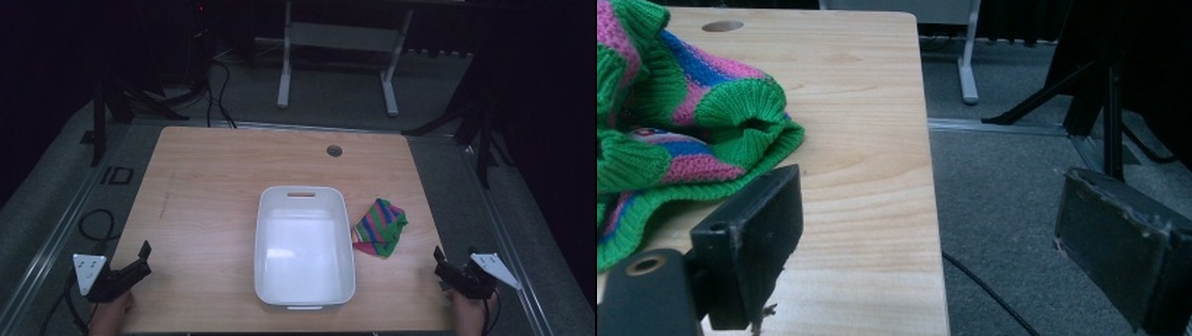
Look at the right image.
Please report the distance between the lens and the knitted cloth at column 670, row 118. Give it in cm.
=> 18 centimeters
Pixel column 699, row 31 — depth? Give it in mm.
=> 388 millimeters
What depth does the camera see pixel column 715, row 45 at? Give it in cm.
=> 35 centimeters
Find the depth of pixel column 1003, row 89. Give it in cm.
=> 156 centimeters
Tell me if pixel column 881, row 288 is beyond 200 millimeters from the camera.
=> nope
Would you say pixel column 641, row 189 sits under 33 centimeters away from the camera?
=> yep
